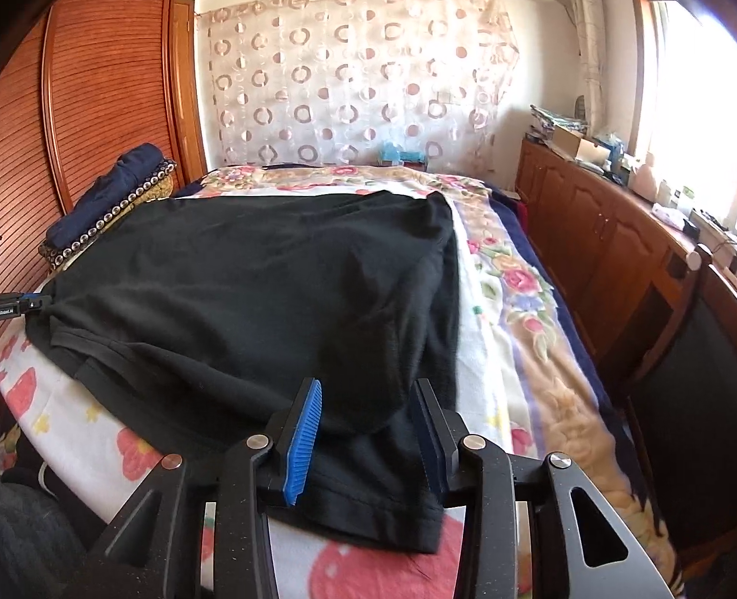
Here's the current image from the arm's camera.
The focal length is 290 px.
The actual distance between the point at (184, 117) and the point at (139, 395) is close to 2.18 meters.
Between the point at (139, 395) and the point at (279, 119), the greater distance from the camera belongs to the point at (279, 119).
The point at (530, 115) is at a depth of 1.51 meters.
